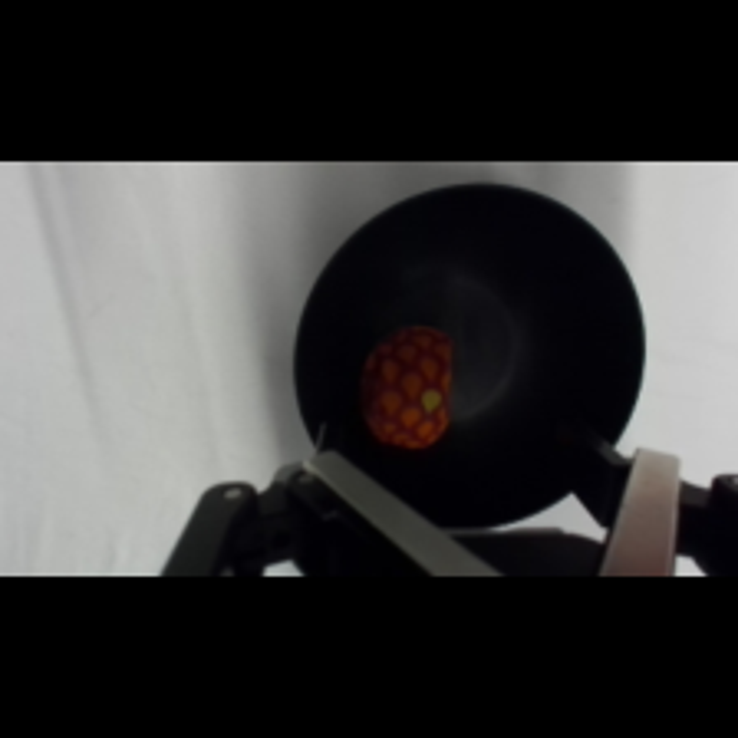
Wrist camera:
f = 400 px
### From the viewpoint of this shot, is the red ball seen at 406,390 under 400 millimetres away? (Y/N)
Y.

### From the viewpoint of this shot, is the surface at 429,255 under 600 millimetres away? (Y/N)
Y.

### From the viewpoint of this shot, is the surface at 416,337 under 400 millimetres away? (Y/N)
Y.

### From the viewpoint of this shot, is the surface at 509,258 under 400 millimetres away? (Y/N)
Y.

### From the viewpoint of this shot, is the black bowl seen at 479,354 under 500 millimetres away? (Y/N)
Y.

